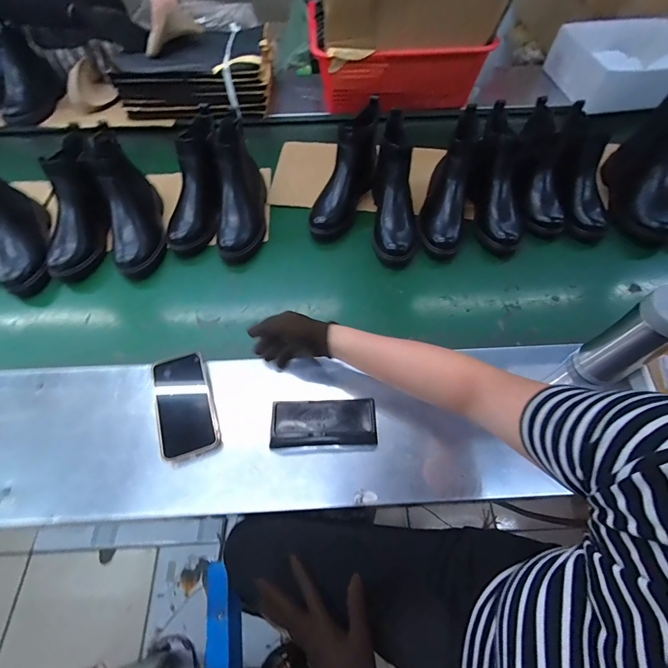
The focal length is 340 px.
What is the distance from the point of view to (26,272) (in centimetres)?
67.8

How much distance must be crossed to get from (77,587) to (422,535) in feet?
3.827

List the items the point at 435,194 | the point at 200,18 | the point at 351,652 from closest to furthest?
the point at 351,652, the point at 435,194, the point at 200,18

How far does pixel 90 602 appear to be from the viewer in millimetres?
1024

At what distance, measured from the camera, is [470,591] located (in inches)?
17.39

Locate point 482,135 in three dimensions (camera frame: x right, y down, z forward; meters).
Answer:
(0.294, -0.391, 0.676)

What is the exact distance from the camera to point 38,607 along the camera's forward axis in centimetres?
101.7

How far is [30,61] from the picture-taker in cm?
93.1

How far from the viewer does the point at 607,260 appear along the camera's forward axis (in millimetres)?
745

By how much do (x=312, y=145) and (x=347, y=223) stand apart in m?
0.271

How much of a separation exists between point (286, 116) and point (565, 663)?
1.089 metres

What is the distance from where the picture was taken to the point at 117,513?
1.551 ft

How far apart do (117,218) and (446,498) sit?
77.2 cm

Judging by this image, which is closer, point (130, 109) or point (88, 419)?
point (88, 419)

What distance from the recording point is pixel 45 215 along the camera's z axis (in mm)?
761

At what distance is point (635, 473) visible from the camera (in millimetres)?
201

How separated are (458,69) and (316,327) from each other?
762 millimetres

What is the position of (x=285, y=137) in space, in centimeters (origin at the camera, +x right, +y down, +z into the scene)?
(-13.1, -52.4, 91.6)

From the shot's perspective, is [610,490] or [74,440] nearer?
[610,490]

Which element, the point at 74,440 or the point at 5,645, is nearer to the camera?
the point at 74,440

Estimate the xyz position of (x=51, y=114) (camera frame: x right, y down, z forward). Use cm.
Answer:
(-78.3, -60.9, 94.8)

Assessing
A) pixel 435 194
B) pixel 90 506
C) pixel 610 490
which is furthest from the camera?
pixel 435 194

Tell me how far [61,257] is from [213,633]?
80.8 cm
